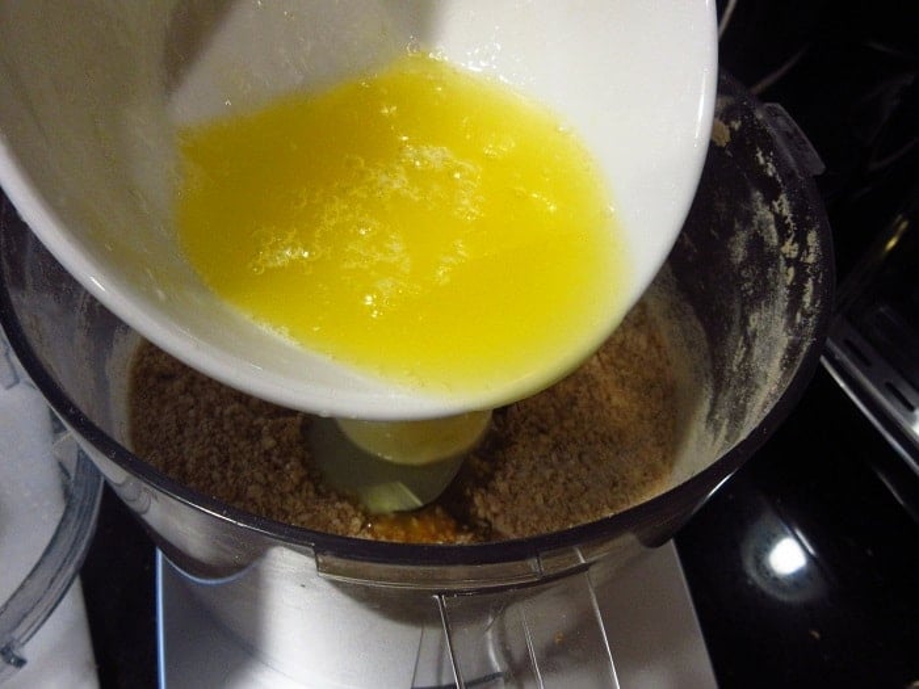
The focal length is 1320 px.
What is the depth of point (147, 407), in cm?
36.8
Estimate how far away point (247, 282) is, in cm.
29.1
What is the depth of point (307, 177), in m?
0.31
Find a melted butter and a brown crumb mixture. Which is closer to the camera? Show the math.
Melted butter: pixel (410, 227), depth ≈ 30.5 cm
Brown crumb mixture: pixel (491, 490), depth ≈ 36.7 cm
Compare the depths: 30.5 < 36.7
Closer to the camera: melted butter
